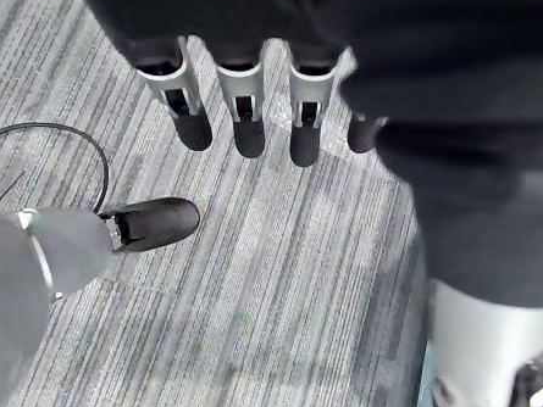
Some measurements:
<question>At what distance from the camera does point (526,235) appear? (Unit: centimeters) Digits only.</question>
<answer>5.7</answer>
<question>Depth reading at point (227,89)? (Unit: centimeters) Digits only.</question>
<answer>14.3</answer>
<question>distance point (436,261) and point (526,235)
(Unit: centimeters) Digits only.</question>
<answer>1.8</answer>
